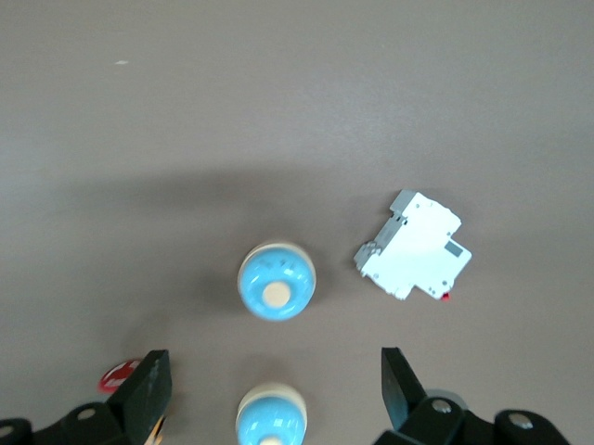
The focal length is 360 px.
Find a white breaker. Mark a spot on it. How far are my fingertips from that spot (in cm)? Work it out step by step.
Where the fingertips would meet: pixel (275, 354), depth ≈ 16.4 cm
White breaker: pixel (413, 252), depth ≈ 27.4 cm
Forward = object depth - fingertip depth = 27.4 - 16.4 = 11.0 cm
Right of the fingertips ≈ 9.8 cm
Down from the fingertips ≈ -3.8 cm
Straight-line distance = sqrt(forward^2 + right^2 + down^2) = sqrt(11.0^2 + 9.8^2 + (-3.8)^2) = 15.2 cm
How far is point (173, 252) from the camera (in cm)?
30.3
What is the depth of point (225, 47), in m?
0.275
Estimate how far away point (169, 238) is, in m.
0.301
